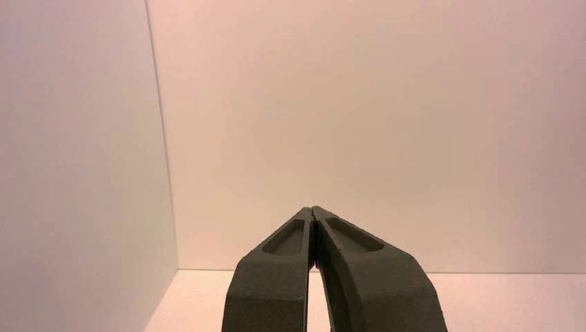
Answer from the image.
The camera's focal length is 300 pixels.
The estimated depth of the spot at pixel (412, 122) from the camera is 22.5 in.
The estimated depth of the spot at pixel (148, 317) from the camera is 22.0 in.
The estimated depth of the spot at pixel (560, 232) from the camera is 25.7 in.
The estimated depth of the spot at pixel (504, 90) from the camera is 21.7 in.
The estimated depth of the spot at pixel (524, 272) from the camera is 26.9 in.
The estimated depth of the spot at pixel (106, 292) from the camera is 17.2 in.
